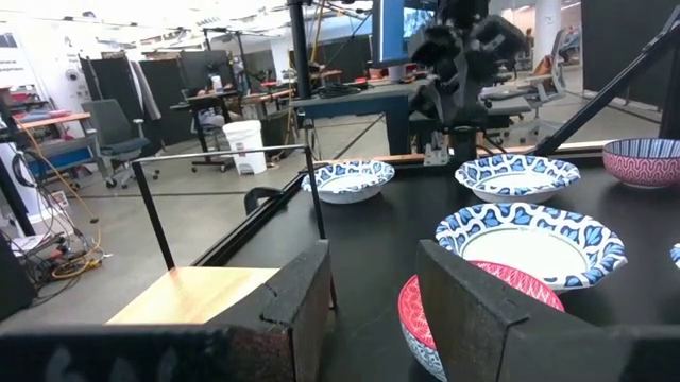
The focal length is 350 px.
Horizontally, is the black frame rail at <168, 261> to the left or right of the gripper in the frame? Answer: left
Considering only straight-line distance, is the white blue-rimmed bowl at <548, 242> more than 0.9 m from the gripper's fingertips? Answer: no
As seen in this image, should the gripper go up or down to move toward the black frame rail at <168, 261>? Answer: down
